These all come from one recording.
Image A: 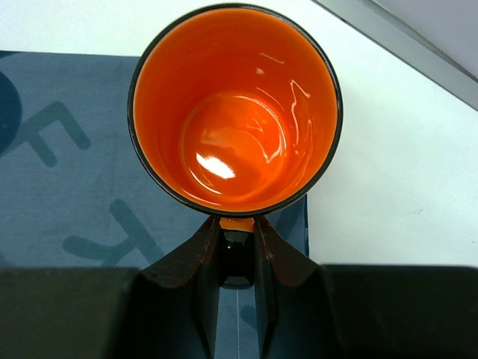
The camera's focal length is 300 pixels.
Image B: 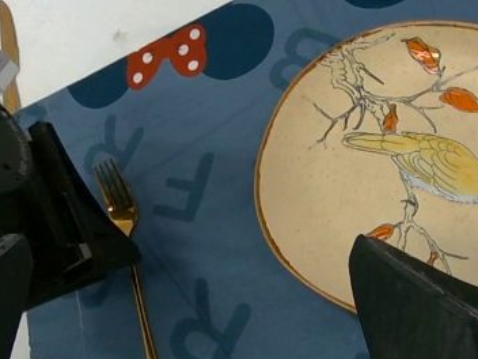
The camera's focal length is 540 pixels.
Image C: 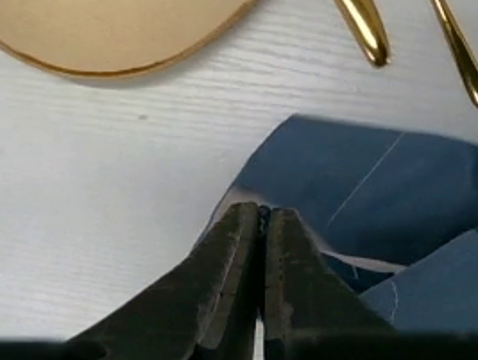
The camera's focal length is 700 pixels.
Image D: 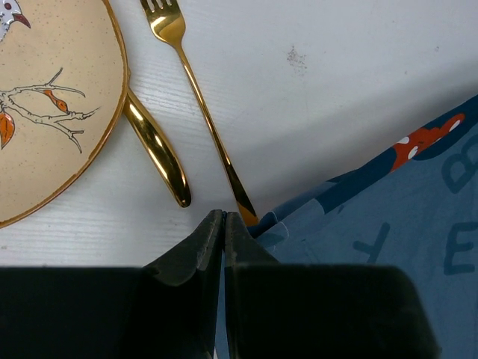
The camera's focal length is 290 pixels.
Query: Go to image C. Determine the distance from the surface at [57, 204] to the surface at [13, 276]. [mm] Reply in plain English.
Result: About 43mm apart.
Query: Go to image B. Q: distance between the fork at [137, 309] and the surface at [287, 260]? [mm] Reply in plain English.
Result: Roughly 120mm in a straight line.
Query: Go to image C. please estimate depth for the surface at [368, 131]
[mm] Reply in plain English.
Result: The surface at [368, 131] sits about 360mm away.
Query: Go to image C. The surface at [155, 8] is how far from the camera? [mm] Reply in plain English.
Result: Estimated at 348mm.
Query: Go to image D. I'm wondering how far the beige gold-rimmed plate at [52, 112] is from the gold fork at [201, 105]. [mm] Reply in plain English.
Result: I'd say 97mm.
